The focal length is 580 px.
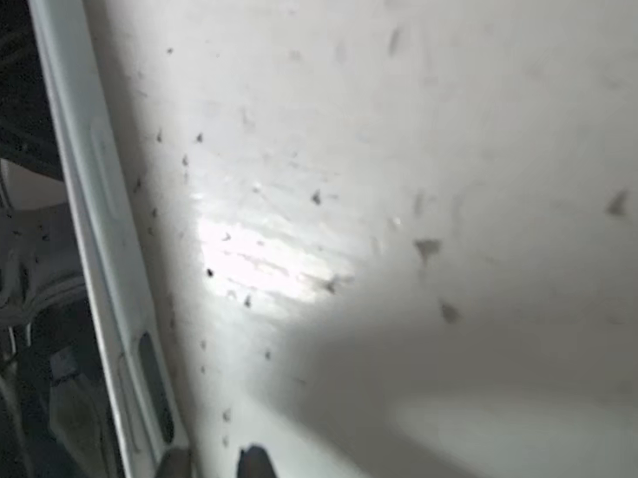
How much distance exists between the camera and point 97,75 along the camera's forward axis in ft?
0.320

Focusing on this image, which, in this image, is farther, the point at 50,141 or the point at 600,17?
the point at 50,141

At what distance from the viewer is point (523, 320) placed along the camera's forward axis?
9.3cm

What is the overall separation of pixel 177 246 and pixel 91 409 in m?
0.035

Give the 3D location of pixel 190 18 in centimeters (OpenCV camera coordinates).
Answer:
(-2.2, -3.6, 9.5)

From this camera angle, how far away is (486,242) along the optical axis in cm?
9.1

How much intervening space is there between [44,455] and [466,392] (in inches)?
3.47

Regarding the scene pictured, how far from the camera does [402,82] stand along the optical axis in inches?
3.41

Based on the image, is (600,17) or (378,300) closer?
(600,17)

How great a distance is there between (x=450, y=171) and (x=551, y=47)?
0.020 metres

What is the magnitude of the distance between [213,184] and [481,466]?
0.195 ft

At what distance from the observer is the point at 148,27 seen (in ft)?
0.322

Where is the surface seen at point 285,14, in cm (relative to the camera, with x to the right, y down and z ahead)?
(-0.6, -3.3, 8.9)

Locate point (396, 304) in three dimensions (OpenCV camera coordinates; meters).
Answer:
(0.011, 0.009, 0.099)

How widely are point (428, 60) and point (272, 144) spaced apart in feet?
0.091

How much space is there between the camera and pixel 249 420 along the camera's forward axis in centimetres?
11.7

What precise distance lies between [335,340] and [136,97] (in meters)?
0.054

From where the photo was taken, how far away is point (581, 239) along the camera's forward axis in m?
0.087

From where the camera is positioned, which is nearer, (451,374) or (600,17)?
(600,17)

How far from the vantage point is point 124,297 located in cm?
10.5

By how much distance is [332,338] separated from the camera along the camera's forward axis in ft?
0.345
